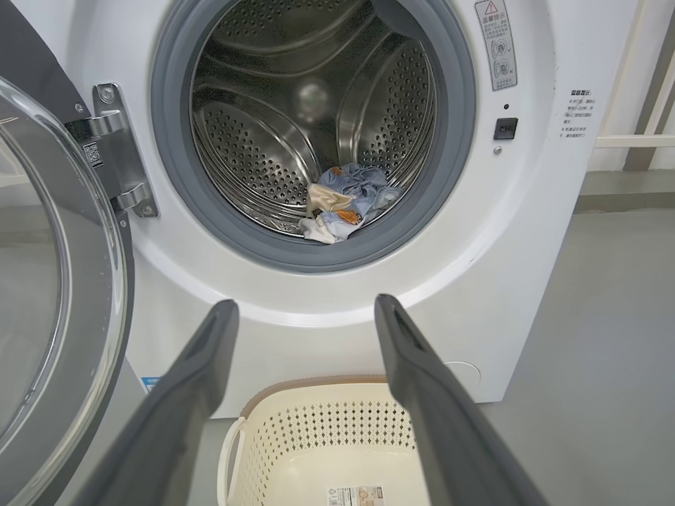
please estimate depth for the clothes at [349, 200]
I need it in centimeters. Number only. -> 49.3
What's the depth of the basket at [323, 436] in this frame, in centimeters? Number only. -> 53.5
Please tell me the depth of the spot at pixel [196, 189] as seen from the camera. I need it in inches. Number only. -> 14.3
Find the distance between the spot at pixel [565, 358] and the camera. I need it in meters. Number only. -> 0.681
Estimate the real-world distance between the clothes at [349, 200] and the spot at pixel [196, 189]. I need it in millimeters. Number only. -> 215
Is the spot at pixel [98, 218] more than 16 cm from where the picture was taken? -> yes
